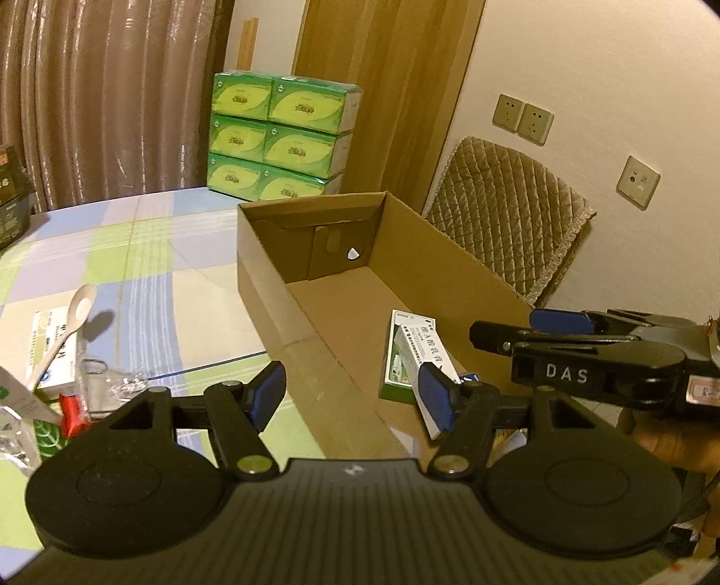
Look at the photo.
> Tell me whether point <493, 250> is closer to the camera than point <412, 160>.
yes
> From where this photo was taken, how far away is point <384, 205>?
0.458 metres
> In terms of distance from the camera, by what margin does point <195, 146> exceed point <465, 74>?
0.491 metres
